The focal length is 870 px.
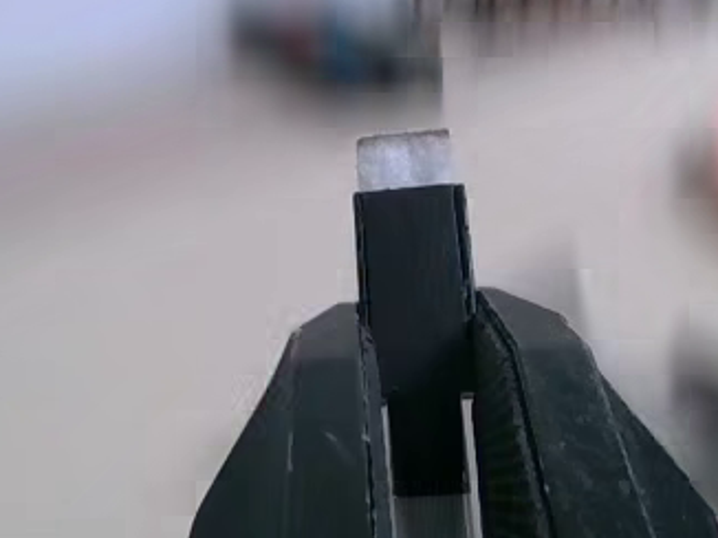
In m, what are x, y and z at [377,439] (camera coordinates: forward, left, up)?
(0.074, -0.001, -0.015)

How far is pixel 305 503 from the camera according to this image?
0.215 ft

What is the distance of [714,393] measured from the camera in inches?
12.88

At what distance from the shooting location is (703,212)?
44.1 centimetres

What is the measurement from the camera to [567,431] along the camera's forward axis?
72 mm

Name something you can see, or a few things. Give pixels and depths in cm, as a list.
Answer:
- marker (410, 256): 9.7 cm

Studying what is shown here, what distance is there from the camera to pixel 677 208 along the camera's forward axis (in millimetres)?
443

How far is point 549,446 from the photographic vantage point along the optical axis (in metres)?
0.07

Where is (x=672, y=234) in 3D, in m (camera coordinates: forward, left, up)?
(0.423, -0.152, 0.016)

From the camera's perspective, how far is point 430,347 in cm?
9.6

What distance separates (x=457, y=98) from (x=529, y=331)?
489 millimetres

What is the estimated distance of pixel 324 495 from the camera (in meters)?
0.07

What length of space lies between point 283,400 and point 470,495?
0.03m
